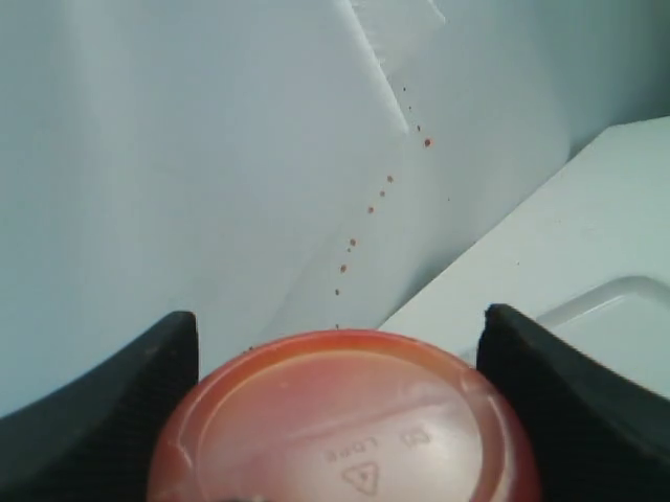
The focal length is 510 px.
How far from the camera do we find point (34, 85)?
1.140 feet

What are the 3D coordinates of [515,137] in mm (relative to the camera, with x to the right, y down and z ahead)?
(220, -109, 625)

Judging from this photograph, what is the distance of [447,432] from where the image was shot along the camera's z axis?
8.5 cm

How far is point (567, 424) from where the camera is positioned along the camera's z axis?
0.08m

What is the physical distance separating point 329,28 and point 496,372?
406mm

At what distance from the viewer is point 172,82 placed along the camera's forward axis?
402mm

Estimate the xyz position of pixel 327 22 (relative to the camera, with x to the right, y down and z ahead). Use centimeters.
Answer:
(-0.5, -18.0, 45.5)

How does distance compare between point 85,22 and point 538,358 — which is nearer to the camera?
point 538,358

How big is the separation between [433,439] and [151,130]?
1.184 ft

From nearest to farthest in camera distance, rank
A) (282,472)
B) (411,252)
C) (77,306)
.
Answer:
1. (282,472)
2. (77,306)
3. (411,252)

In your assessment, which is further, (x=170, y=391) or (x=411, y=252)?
(x=411, y=252)

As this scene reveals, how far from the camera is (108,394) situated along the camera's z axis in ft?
0.27

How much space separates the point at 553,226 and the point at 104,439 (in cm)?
53.8

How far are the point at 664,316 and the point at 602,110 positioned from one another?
16.50 inches

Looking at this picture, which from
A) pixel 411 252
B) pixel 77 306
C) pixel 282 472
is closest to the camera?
pixel 282 472

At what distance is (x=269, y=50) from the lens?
437 millimetres

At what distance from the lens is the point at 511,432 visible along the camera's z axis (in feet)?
0.29

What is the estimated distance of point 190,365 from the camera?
11.3cm

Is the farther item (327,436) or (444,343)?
(444,343)

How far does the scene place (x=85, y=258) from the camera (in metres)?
0.36

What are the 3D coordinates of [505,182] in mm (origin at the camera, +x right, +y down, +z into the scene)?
(206, -54, 619)

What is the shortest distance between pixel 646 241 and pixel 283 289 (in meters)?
0.31

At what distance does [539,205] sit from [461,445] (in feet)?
1.85
